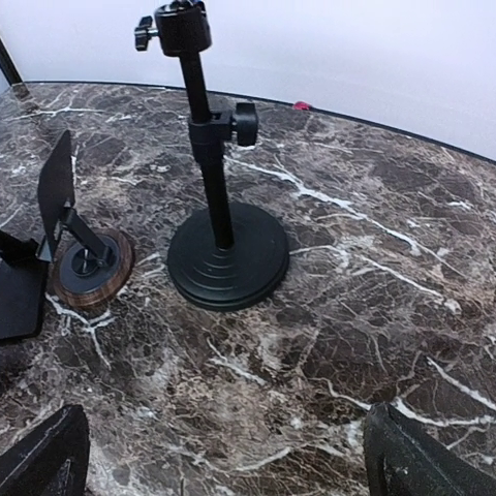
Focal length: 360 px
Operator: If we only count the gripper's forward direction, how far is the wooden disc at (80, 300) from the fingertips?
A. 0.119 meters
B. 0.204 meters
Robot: B
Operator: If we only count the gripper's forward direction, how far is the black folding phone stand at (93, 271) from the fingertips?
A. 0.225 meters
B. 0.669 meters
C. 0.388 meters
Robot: A
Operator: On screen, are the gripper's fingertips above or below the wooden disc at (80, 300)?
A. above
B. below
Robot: B
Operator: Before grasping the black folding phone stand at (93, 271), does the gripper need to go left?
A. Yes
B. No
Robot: A
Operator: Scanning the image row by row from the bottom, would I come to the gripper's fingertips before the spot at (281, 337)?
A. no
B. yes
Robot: B
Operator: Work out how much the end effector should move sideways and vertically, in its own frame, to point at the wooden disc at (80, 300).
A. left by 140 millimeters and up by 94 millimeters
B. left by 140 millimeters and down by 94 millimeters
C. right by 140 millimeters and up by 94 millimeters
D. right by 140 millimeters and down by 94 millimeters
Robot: B
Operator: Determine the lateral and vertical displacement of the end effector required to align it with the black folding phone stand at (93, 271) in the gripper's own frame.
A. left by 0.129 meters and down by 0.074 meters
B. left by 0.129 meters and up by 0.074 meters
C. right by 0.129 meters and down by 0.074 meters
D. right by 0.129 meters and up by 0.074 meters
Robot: A
